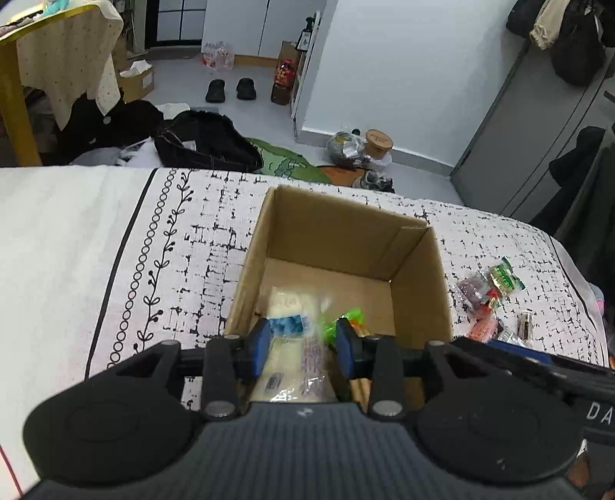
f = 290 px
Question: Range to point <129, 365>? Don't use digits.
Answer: seven centimetres

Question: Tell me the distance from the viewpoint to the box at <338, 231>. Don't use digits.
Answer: twenty-seven centimetres

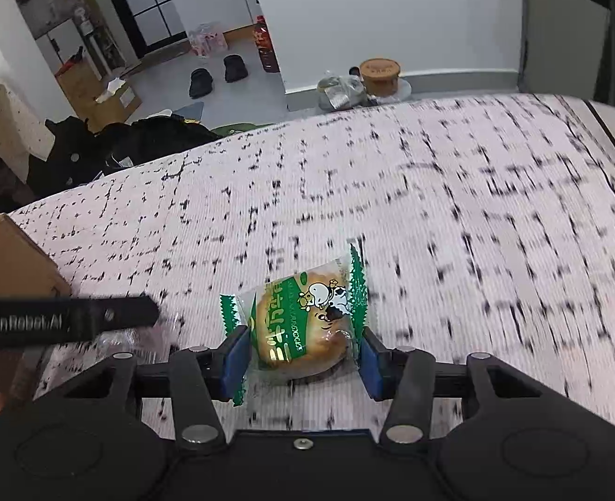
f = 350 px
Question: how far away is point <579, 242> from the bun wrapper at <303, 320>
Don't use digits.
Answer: seventeen centimetres

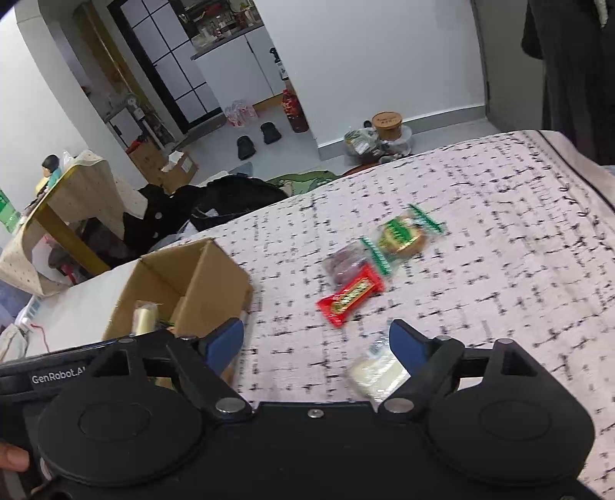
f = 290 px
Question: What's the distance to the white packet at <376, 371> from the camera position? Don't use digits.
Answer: twenty-three centimetres

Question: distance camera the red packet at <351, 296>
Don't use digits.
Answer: twenty-nine centimetres

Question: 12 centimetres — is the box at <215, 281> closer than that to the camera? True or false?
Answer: false

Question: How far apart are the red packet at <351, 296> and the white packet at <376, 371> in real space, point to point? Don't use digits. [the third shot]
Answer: nine centimetres

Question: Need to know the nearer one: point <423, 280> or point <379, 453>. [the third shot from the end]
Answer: point <379, 453>

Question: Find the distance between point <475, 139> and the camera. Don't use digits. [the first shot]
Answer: one hundred twenty-eight centimetres

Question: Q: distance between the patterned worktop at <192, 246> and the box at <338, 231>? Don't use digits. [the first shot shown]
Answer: sixteen centimetres

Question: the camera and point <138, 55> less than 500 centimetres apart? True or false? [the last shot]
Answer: true

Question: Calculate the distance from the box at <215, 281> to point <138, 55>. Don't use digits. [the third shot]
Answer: three hundred twenty-eight centimetres

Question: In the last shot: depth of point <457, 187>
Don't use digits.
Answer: thirty-three centimetres

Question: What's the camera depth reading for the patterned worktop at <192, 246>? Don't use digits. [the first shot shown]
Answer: thirty centimetres

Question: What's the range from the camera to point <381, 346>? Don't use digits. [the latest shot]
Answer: twenty-four centimetres

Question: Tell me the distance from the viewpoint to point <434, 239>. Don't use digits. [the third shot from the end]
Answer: twenty-four centimetres

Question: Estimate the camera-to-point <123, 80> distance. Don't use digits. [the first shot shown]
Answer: one hundred fourteen centimetres

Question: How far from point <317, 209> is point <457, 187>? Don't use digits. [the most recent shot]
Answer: twenty centimetres

